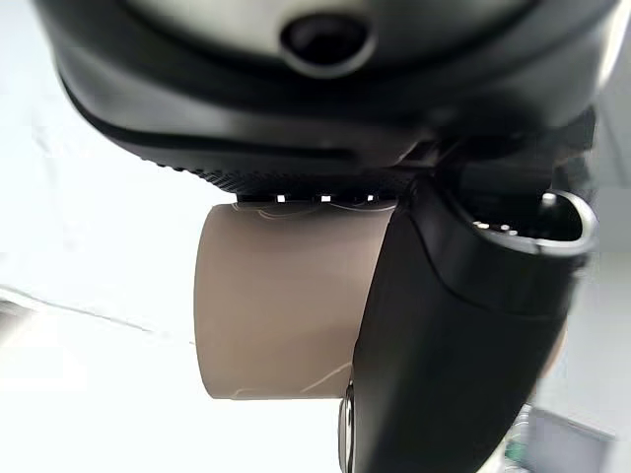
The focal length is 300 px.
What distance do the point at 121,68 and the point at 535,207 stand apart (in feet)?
0.252

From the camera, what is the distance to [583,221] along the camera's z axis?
0.056 metres

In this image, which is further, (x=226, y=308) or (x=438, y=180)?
(x=226, y=308)

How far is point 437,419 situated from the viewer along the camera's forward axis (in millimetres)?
66

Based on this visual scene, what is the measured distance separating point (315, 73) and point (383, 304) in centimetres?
5.0

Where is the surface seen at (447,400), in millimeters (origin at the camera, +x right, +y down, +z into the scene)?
(25, 32, 63)

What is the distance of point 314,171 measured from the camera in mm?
66

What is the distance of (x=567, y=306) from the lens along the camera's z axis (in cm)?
5.5

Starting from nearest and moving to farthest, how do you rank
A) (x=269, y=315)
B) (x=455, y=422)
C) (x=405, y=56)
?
(x=405, y=56)
(x=455, y=422)
(x=269, y=315)

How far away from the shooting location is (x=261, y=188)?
94mm

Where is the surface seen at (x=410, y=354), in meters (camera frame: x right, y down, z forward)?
(0.017, 0.022, 0.063)

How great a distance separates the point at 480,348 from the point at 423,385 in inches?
0.57

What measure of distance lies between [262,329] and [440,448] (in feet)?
0.177

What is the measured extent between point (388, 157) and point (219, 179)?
0.051 m

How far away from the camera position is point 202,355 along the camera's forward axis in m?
0.090

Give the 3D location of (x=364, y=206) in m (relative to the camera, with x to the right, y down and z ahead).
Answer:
(0.012, -0.015, 0.101)

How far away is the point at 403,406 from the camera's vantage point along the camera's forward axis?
6.6cm

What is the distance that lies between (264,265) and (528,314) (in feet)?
0.220

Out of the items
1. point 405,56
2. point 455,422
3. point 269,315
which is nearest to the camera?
point 405,56

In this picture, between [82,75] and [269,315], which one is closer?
[82,75]

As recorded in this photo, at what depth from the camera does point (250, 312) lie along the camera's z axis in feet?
0.289

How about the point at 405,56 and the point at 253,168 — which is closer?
the point at 405,56

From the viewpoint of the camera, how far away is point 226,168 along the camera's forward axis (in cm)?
6.4
